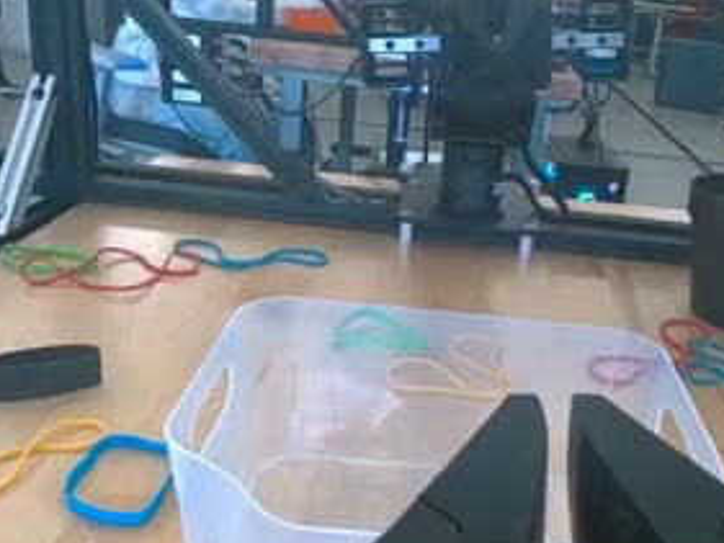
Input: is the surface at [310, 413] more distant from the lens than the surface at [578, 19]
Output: No.
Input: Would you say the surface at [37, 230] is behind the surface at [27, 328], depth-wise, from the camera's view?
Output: Yes.
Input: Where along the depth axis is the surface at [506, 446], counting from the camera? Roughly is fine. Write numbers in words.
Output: Nine centimetres.
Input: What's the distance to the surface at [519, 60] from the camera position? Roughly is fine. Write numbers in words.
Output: Fifty-six centimetres.
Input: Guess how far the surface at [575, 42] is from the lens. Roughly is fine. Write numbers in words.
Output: Fifty-seven centimetres.
